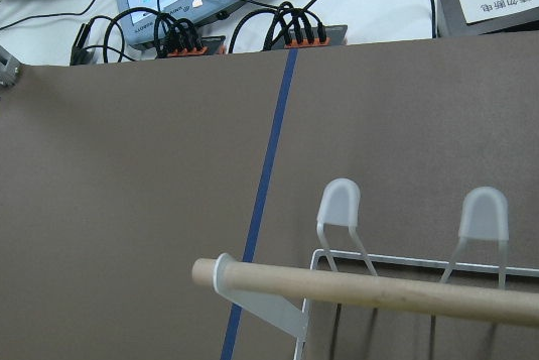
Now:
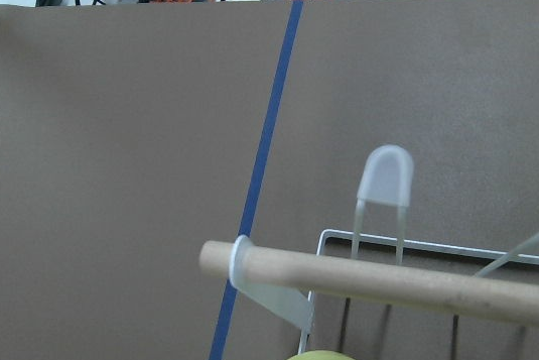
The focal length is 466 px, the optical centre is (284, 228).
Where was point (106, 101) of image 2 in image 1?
[130, 145]
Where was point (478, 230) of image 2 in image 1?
[451, 245]
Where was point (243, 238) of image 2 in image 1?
[225, 255]
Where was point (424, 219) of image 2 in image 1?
[404, 237]
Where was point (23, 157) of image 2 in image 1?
[60, 196]
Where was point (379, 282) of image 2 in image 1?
[325, 285]
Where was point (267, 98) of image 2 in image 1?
[267, 136]
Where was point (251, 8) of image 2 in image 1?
[252, 58]
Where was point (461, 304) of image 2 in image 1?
[385, 299]
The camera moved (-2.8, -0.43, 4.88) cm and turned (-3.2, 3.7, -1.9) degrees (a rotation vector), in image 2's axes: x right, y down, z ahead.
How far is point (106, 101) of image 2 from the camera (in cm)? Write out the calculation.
Match in image 1: (130, 145)
Lens distortion: small
Without the rotation = (130, 145) rotated by (3.2, -3.7, 1.9) degrees = (97, 110)
Parallax in x = 97 - 106 = -9 px, too small to triangulate
Depth by eye ≈ 44.4 cm
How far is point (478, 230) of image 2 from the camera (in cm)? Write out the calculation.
Match in image 1: (451, 245)
Lens distortion: small
Without the rotation = (451, 245) rotated by (3.2, -3.7, 1.9) degrees = (417, 224)
Parallax in x = 417 - 478 = -61 px
Pixels from centre = 417 - 284 = 133 px
Depth = (focal length · move right - pixels from centre · move ahead) / parallax = (466 · (-2.8) - 133 · 4.88) / (-61) = (-1304.8 - 649.04) / (-61) = -1953.84 / (-61) = 32.0 cm
